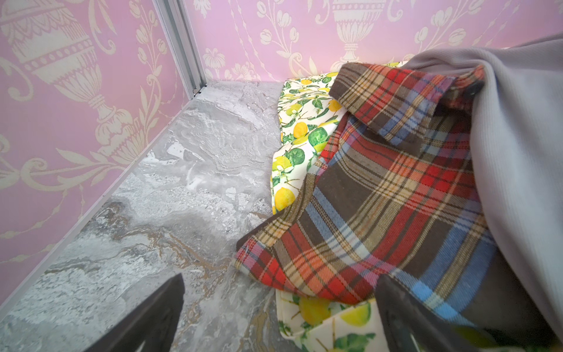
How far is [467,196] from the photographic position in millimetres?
128

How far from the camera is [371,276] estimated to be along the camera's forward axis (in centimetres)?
11.4

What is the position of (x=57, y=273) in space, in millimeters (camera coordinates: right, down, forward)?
(-185, 78, 164)

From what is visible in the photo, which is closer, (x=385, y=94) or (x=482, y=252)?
(x=482, y=252)

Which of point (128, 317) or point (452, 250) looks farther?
point (452, 250)

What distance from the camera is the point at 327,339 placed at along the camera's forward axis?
4.47 inches

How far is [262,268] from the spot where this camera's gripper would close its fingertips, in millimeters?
52

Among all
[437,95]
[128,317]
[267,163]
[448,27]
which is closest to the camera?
[128,317]

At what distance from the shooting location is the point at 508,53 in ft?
0.460

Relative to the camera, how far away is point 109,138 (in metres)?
0.286

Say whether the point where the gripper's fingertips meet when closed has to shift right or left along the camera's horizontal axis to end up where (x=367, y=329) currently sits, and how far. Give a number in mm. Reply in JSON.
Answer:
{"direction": "right", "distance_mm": 47}

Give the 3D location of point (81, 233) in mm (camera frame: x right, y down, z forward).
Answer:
(-188, 54, 188)

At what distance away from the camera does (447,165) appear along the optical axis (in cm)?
14.5

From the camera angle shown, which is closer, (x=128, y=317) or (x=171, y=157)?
(x=128, y=317)

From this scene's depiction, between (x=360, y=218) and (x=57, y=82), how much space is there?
34.2cm

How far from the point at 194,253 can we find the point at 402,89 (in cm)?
21.2

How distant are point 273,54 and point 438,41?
288mm

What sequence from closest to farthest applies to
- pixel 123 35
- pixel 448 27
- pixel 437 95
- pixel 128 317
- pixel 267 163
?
pixel 128 317
pixel 437 95
pixel 267 163
pixel 123 35
pixel 448 27

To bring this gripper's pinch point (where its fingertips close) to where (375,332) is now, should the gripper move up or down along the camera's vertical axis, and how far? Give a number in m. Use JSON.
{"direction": "down", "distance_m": 0.027}

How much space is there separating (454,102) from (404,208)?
7.9 cm

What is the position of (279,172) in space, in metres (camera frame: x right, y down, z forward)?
(0.000, 0.000, 0.196)

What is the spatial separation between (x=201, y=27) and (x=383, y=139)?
402 millimetres

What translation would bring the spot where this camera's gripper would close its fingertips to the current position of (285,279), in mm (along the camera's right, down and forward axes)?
(4, 14, 35)

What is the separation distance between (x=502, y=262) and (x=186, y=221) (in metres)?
0.225

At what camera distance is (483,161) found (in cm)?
11.4

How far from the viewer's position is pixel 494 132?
11.6 cm

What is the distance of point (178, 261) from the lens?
16.7cm
